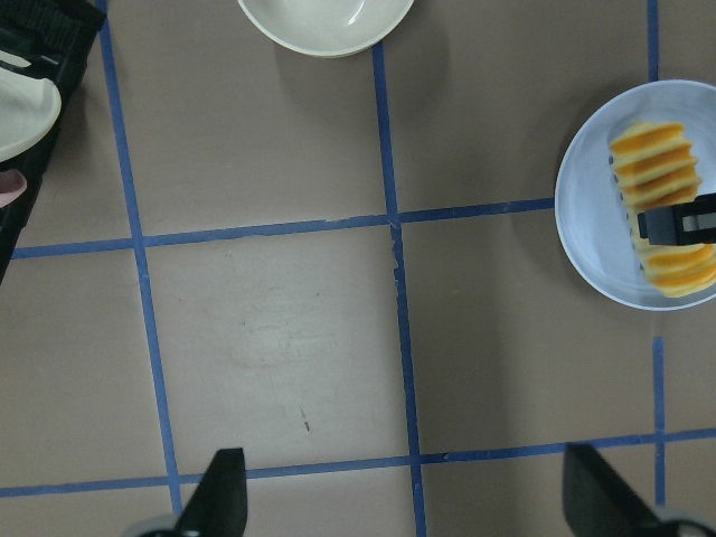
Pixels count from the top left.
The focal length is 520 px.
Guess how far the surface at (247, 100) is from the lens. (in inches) 18.4 in.
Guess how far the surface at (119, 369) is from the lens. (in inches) 19.8 in.
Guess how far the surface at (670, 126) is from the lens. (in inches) 17.0 in.
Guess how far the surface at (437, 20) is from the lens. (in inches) 18.0 in.
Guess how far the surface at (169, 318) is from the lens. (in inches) 19.5 in.
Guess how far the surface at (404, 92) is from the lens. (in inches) 18.3 in.
